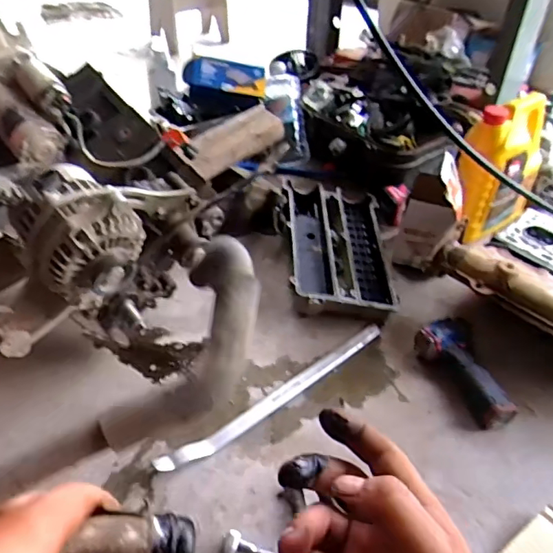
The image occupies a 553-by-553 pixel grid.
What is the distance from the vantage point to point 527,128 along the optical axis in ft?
3.528

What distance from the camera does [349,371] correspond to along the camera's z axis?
923 mm

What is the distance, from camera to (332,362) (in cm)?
91.8

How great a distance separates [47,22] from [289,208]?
1647mm

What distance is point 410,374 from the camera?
908 mm

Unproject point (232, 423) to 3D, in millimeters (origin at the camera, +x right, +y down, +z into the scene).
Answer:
(-69, 232, 825)

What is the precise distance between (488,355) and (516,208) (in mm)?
367

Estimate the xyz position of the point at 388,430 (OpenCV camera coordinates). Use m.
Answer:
(0.176, 0.243, 0.822)

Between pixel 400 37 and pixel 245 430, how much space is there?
1.143 m

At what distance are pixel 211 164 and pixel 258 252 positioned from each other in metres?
0.215

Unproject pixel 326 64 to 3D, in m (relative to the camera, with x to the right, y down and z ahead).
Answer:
(0.145, -0.619, 1.522)

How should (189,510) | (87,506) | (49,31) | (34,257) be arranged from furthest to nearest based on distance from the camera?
(49,31)
(189,510)
(34,257)
(87,506)

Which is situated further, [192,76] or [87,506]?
[192,76]

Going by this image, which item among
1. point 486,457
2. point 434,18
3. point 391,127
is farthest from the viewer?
point 434,18

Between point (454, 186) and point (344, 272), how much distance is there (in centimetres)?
26.4

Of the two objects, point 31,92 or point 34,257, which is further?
point 31,92

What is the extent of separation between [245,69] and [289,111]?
0.479ft

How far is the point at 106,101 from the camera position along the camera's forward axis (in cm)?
86.5

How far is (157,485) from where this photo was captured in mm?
741

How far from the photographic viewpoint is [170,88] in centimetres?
136.6

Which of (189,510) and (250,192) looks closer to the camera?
(189,510)

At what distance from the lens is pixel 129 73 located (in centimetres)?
177.3

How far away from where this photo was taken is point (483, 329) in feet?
3.402
